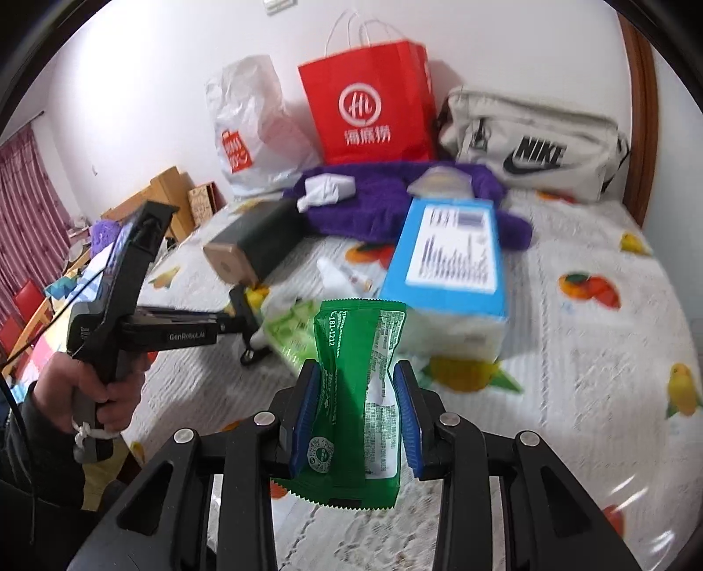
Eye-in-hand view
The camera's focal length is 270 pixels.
Q: Compare the depth of the white plastic bag at column 250, row 132 and the beige Nike bag at column 532, row 145; which is closer to the camera? Return JSON.
A: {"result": "beige Nike bag"}
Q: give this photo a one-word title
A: grasp
Q: Tell me the distance between the camera and the spot at column 448, row 268. (Unit: millimetres) Return JSON.
A: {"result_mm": 185}
Q: What is the depth value of the dark green packet at column 360, row 374? (Unit: millimetres) Return JSON.
A: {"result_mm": 111}
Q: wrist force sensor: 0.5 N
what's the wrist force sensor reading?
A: the wrist force sensor reads 0.5 N.
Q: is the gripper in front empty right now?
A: no, it's holding something
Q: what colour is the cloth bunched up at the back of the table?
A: purple
Q: Looking at this photo, what's the depth of the point at column 210, row 329? (Unit: millimetres) Return JSON.
A: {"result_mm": 179}
